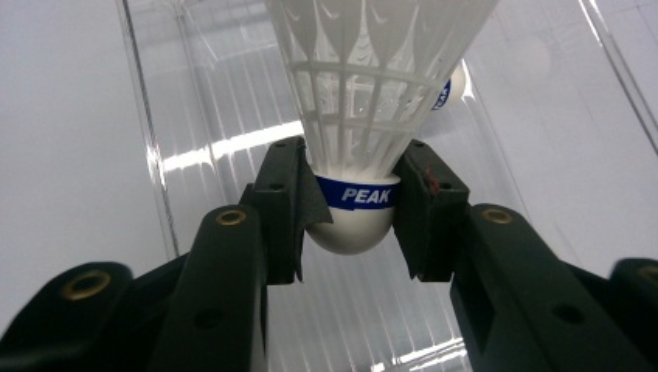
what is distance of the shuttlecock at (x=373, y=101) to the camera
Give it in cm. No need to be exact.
The depth of the shuttlecock at (x=373, y=101) is 8cm.
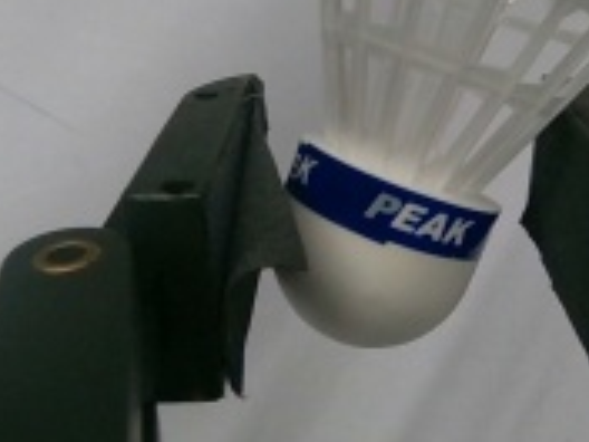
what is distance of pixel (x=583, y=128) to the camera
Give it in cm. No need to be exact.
The depth of pixel (x=583, y=128) is 9cm.
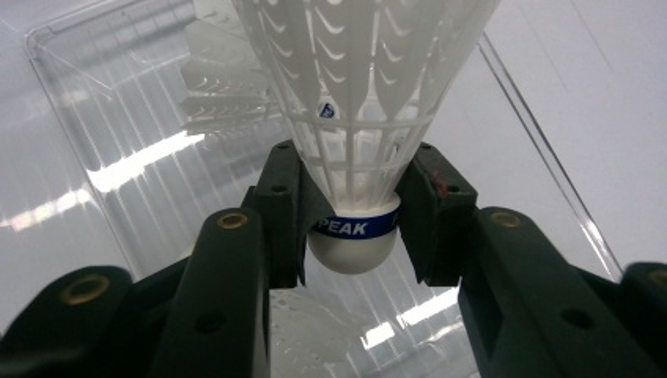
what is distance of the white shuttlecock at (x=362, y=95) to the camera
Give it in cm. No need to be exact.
The depth of the white shuttlecock at (x=362, y=95) is 7cm.
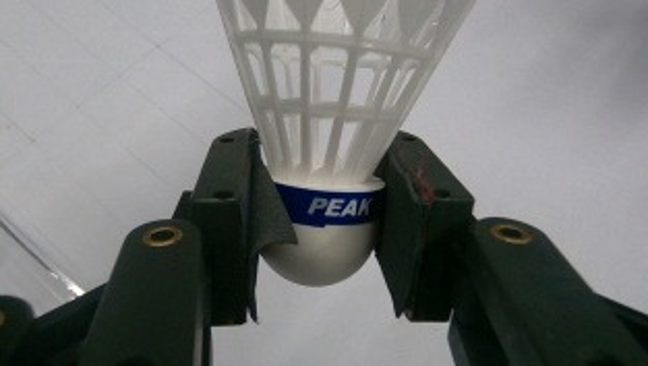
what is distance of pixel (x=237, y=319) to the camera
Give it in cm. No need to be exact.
The depth of pixel (x=237, y=319) is 9cm.
